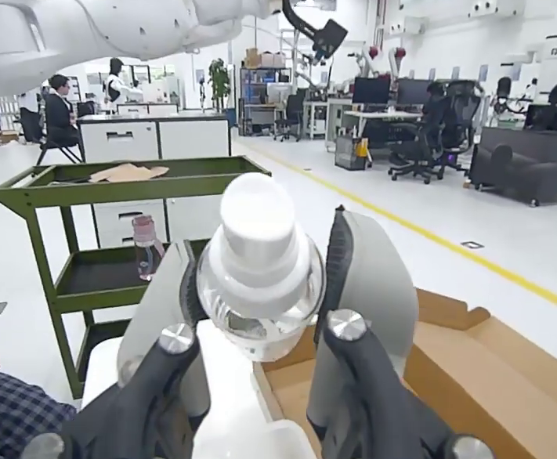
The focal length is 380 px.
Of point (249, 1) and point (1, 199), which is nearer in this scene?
point (249, 1)

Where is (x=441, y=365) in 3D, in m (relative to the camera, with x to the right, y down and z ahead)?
(0.207, 0.174, 0.470)

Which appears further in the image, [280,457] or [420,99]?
[420,99]

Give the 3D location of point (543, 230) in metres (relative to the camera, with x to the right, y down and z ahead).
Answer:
(1.948, 0.006, 2.712)

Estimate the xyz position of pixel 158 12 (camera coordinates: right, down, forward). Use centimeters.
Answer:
(-17.0, -30.4, 52.4)

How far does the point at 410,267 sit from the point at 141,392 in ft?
7.455

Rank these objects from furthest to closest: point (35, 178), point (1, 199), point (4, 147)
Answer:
point (4, 147) → point (35, 178) → point (1, 199)

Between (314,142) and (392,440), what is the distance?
21.153ft

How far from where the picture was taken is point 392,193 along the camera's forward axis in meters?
3.708

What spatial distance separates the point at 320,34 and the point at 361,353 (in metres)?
0.584

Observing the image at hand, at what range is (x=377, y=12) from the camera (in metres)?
6.221

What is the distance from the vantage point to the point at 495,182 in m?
3.665

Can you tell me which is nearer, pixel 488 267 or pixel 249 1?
pixel 249 1

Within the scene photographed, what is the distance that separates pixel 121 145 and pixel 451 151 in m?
3.970

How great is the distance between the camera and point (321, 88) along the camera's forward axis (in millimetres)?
5980

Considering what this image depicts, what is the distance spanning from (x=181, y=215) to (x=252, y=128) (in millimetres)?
4518

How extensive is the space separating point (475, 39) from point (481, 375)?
247.50 inches

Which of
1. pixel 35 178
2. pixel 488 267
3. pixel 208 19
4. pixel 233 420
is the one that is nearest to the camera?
pixel 233 420

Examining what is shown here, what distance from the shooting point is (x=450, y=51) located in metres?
5.749

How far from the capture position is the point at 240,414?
492mm

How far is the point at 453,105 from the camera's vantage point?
14.066 ft

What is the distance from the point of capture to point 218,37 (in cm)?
59.4

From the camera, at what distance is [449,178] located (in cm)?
435.0
